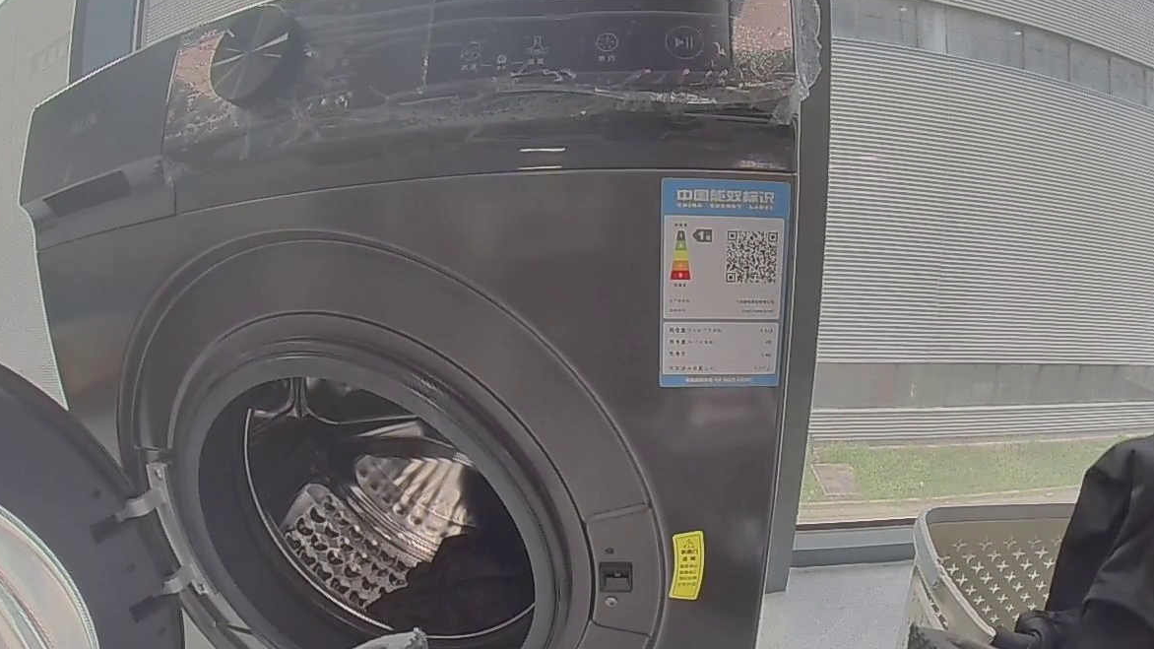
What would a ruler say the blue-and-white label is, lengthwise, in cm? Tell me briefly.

11.1 centimetres.

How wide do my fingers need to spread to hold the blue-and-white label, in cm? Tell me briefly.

6.4 centimetres

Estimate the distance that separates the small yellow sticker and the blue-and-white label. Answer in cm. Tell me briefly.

approx 18.0 centimetres

